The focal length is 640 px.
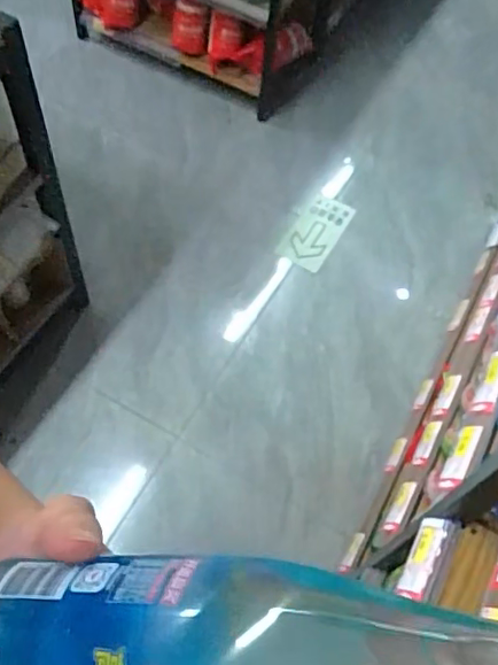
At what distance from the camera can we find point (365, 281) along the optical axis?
1.891 m

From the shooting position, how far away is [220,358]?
5.701ft

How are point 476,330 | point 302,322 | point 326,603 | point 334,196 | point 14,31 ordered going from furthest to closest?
1. point 334,196
2. point 302,322
3. point 476,330
4. point 14,31
5. point 326,603

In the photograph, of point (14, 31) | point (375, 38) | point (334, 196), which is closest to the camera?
point (14, 31)

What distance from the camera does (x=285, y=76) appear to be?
2.090m

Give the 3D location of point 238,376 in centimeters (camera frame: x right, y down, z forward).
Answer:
(-2.9, 11.4, 171.9)

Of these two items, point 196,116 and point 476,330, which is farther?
point 196,116

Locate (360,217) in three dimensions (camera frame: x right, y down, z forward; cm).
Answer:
(34.6, -35.7, 199.3)

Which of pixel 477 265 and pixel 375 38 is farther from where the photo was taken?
pixel 375 38

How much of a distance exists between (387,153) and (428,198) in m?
0.228

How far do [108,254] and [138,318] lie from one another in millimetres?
249

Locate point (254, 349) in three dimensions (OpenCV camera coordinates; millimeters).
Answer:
(14, 45, 1751)

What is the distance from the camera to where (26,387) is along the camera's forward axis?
160.3 centimetres

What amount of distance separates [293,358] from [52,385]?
0.635 m

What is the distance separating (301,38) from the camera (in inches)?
79.75

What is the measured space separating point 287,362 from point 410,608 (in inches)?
60.53

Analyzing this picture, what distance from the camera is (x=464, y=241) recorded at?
1.939 m

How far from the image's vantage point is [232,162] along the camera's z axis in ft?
6.850

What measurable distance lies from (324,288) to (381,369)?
0.940 feet

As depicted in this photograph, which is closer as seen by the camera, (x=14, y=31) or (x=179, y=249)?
(x=14, y=31)

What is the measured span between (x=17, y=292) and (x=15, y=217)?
238mm

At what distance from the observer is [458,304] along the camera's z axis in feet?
5.893

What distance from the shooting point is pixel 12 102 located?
3.855 feet
